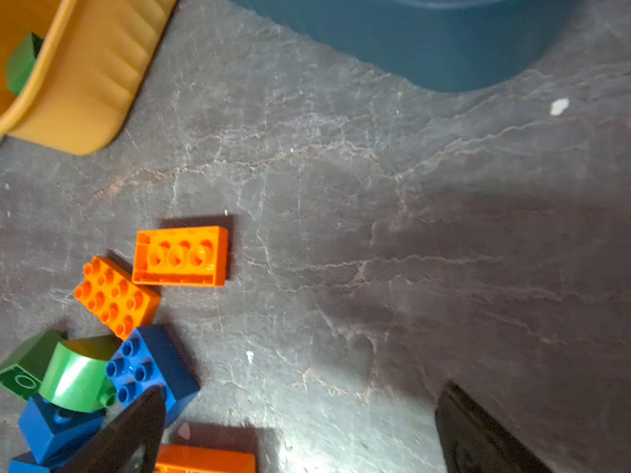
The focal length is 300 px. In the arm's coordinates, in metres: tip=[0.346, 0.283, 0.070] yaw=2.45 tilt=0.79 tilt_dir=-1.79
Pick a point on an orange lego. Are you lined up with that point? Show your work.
Orange lego: at (123, 304)
Where the gripper would land, going straight down: (342, 370)
Gap right in the picture ≈ -0.141 m
Gap up in the picture ≈ 0.030 m
Picture right, in the arm's axes = (cos(yaw), sin(yaw)) = (cos(2.45), sin(2.45)) = (-0.770, 0.638)
Picture up, in the arm's axes = (-sin(yaw), cos(yaw)) = (-0.638, -0.770)
Move = gap right × picture right + gap up × picture up = -0.141 × (-0.770, 0.638) + 0.030 × (-0.638, -0.770) = (0.089, -0.113) m
Goal = tip + move = (0.346, 0.283) + (0.089, -0.113) = (0.435, 0.170) m
Length of the move = √(0.089² + (-0.113)²) = 0.144 m
Lined up (within 0.02 m)? 0.144 ≥ 0.02, so no
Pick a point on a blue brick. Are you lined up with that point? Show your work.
Blue brick: at (147, 363)
Where the gripper would land, going straight down: (342, 370)
Gap right in the picture ≈ -0.105 m
Gap up in the picture ≈ 0.000 m
Picture right, in the arm's axes = (cos(yaw), sin(yaw)) = (cos(2.45), sin(2.45)) = (-0.770, 0.638)
Picture up, in the arm's axes = (-sin(yaw), cos(yaw)) = (-0.638, -0.770)
Move = gap right × picture right + gap up × picture up = -0.105 × (-0.770, 0.638) + 0.000 × (-0.638, -0.770) = (0.081, -0.067) m
Goal = tip + move = (0.346, 0.283) + (0.081, -0.067) = (0.427, 0.216) m
Length of the move = √(0.081² + (-0.067)²) = 0.105 m
Lined up (within 0.02 m)? 0.105 ≥ 0.02, so no
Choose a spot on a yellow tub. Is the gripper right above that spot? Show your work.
Yellow tub: at (100, 18)
Where the gripper would land, going straight down: (342, 370)
Gap right in the picture ≈ -0.131 m
Gap up in the picture ≈ 0.194 m
Picture right, in the arm's axes = (cos(yaw), sin(yaw)) = (cos(2.45), sin(2.45)) = (-0.770, 0.638)
Picture up, in the arm's axes = (-sin(yaw), cos(yaw)) = (-0.638, -0.770)
Move = gap right × picture right + gap up × picture up = -0.131 × (-0.770, 0.638) + 0.194 × (-0.638, -0.770) = (-0.023, -0.233) m
Goal = tip + move = (0.346, 0.283) + (-0.023, -0.233) = (0.323, 0.050) m
Length of the move = √((-0.023)² + (-0.233)²) = 0.234 m
Lined up (within 0.02 m)? 0.234 ≥ 0.02, so no
